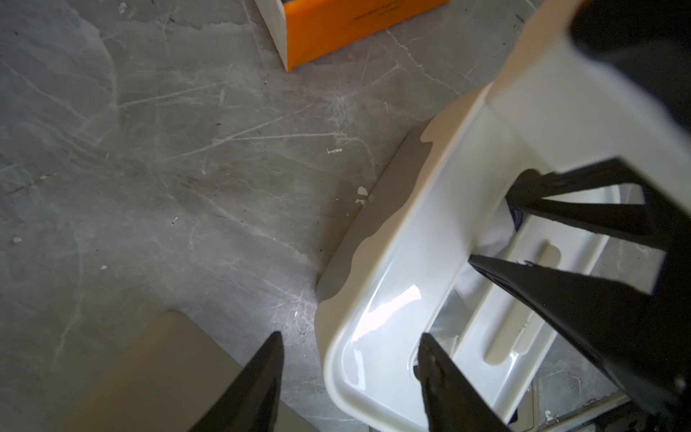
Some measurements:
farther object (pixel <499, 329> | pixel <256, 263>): pixel <256, 263>
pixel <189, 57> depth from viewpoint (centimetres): 16.9
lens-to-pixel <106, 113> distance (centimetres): 16.2
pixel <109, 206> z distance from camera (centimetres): 16.7
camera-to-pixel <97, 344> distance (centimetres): 17.2
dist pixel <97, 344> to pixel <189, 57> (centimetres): 20.3
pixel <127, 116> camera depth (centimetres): 16.5
